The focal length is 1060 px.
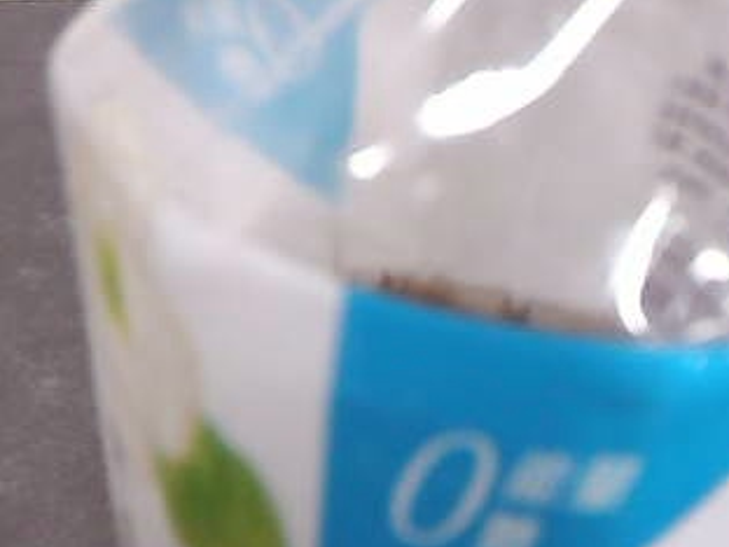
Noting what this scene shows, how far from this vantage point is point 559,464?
0.168 ft

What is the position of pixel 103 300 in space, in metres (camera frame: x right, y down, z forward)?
(-0.015, 0.002, 0.062)

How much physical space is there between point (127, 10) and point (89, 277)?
44.2 cm

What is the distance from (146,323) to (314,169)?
0.161 m

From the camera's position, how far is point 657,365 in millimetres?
48

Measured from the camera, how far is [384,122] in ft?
0.923

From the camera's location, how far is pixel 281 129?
23.0cm

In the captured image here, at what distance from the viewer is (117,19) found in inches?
18.69

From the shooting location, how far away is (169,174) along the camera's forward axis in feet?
0.696

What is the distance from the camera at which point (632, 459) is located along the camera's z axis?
0.166ft

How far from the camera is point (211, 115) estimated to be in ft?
0.772

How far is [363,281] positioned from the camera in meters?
0.196

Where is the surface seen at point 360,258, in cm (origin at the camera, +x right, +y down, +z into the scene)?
(-0.1, -0.3, 23.6)

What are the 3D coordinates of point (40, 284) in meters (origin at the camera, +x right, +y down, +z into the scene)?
(-0.101, 0.004, 0.337)

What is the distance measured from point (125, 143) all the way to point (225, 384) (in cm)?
20.5

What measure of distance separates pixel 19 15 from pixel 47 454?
31.0cm

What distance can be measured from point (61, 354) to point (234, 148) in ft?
0.386
